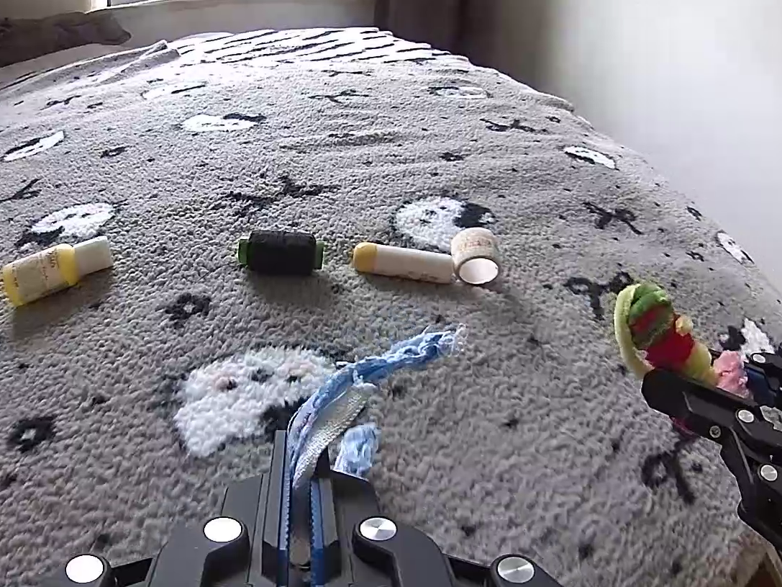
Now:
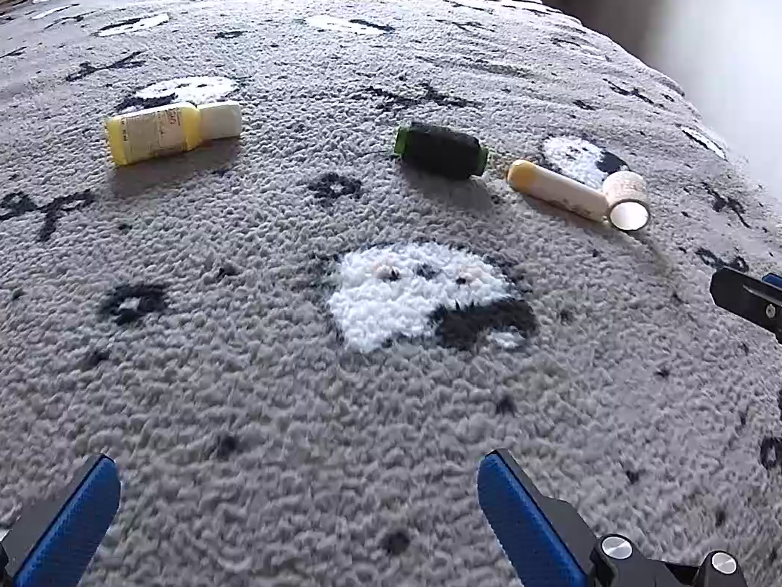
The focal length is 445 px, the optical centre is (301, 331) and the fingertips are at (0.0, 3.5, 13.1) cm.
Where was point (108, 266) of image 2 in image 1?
[12, 402]
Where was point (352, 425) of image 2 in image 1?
[193, 517]
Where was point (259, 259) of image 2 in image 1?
[122, 386]
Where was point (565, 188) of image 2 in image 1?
[407, 261]
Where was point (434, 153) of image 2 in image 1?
[271, 259]
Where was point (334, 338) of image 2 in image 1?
[178, 448]
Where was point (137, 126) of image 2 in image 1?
[25, 273]
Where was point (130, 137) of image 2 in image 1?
[21, 283]
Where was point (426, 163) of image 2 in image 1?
[268, 269]
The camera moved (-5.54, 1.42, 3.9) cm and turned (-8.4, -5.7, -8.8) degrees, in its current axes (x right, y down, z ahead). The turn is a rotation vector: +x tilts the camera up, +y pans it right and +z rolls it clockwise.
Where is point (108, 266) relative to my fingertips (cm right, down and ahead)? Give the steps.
In image 1: (12, 402)
Lens distortion: too large to triangulate
Estimated depth ≈ 19.0 cm
Right of the camera ≈ -8.9 cm
Down from the camera ≈ -3.0 cm
Offset = (right, down, depth) − fingertips = (-8.9, -3.0, 19.0) − (0.0, 3.5, 13.1) = (-8.9, -6.5, 5.9) cm
Between the fingers? no
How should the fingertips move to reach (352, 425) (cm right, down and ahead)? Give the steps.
In image 1: (193, 517)
Lens distortion: too large to triangulate
Estimated depth ≈ 14.9 cm
Right of the camera = (x − centre x) × depth ÷ focal length = (352 − 301) × 14.9 ÷ 445 = 1.7 cm
Down from the camera = (y − centre y) × depth ÷ focal length = (425 − 331) × 14.9 ÷ 445 = 3.1 cm
Offset = (right, down, depth) − fingertips = (1.7, 3.1, 14.9) − (0.0, 3.5, 13.1) = (1.7, -0.4, 1.8) cm
Between the fingers? no
